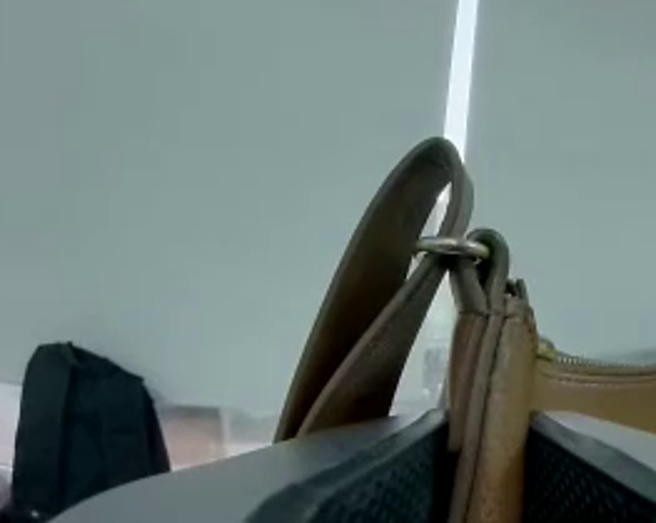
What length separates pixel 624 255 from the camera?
0.769m

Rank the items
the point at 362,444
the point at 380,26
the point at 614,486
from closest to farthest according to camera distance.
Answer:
1. the point at 614,486
2. the point at 362,444
3. the point at 380,26

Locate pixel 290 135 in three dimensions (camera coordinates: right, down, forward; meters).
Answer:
(-0.080, -0.240, 0.738)

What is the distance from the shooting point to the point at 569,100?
2.398 ft

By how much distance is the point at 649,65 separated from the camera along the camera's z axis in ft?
2.369

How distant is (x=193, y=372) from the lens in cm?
77.4

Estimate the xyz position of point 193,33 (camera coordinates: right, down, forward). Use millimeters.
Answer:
(-297, -436, 716)

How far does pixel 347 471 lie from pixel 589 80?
104.3cm

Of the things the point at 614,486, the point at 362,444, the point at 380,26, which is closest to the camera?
the point at 614,486

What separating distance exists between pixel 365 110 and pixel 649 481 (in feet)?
2.524

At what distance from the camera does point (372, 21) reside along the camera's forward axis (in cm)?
71.7

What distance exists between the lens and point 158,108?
72.8cm

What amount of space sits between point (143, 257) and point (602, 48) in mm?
1190

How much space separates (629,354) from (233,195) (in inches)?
41.76

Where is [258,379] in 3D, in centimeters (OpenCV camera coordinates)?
(-14.5, 23.2, 78.1)

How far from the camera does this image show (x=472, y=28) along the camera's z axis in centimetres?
71.8

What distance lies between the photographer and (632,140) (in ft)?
2.434

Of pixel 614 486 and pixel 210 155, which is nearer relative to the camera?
pixel 614 486

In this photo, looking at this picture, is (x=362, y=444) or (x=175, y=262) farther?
(x=175, y=262)

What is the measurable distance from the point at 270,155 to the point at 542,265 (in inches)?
25.01

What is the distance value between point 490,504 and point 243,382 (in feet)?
2.446

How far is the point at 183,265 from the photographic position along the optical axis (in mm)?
754
